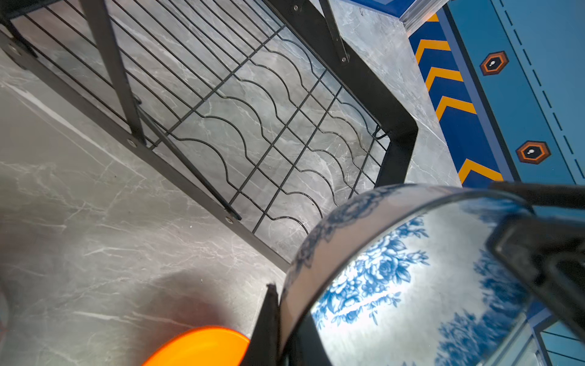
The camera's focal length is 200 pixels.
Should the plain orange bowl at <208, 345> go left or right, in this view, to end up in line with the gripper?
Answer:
Right
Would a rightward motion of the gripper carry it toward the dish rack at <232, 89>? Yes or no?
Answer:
No
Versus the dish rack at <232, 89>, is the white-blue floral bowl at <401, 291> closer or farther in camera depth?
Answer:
Closer
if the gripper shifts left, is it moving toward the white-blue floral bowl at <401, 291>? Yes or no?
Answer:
No
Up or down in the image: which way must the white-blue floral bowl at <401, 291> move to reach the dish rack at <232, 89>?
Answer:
Up
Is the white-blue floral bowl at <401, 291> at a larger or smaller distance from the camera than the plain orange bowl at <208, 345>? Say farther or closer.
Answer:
Closer
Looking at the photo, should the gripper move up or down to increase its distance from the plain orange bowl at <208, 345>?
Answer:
Up
